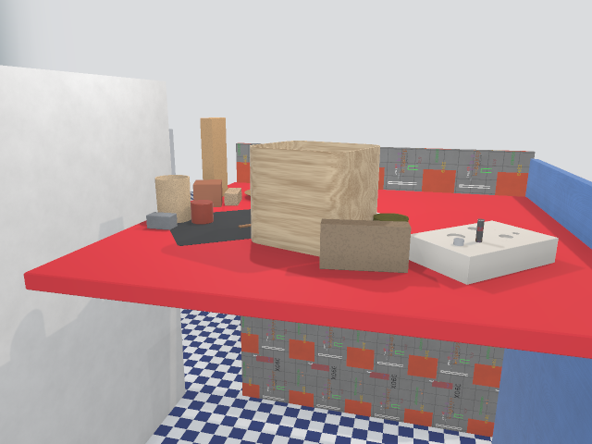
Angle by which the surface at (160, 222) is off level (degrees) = 90
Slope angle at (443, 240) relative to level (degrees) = 1
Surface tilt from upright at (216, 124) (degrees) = 0
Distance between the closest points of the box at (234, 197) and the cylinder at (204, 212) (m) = 0.148
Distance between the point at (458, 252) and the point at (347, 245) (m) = 0.169
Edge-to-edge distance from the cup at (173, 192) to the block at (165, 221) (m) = 0.019
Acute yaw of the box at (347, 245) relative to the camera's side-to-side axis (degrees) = 7
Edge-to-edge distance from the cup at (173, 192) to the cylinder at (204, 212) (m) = 0.009
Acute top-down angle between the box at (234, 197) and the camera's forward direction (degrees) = 0
